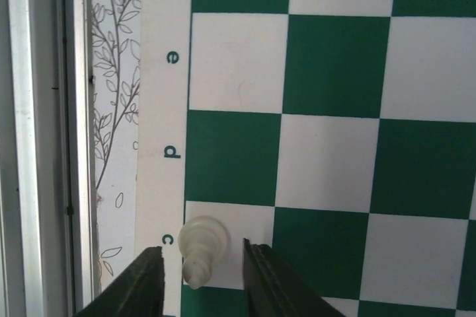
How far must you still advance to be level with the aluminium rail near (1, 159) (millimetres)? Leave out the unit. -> 37
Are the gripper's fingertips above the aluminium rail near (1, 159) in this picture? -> no
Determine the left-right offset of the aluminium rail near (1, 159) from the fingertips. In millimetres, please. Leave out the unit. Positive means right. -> -91
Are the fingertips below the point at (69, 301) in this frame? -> no
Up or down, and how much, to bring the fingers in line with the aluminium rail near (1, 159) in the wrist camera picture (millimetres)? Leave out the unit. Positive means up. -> +20
